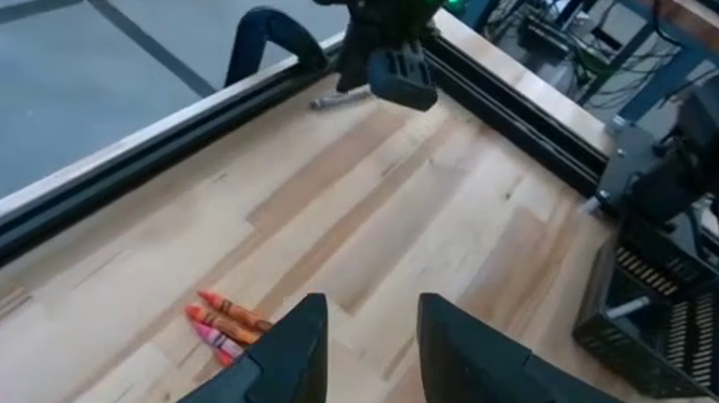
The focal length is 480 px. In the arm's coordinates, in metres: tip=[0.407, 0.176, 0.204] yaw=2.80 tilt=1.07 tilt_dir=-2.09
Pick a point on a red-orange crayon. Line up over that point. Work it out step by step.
Red-orange crayon: pixel (217, 300)
Going straight down, the gripper lands: below the picture
Offset right in the picture ≈ -0.030 m
Offset up in the picture ≈ 0.119 m
Picture right, in the arm's axes = (cos(yaw), sin(yaw)) = (cos(2.80), sin(2.80)) = (-0.942, 0.335)
Picture up, in the arm's axes = (-sin(yaw), cos(yaw)) = (-0.335, -0.942)
Move = offset right × picture right + offset up × picture up = -0.030 × (-0.942, 0.335) + 0.119 × (-0.335, -0.942) = (-0.012, -0.122) m
Target = tip + move = (0.407, 0.176) + (-0.012, -0.122) = (0.395, 0.054) m
Length of the move = √((-0.012)² + (-0.122)²) = 0.123 m
Lined up to begin with (within 0.02 m)? 0.123 ≥ 0.02, so no
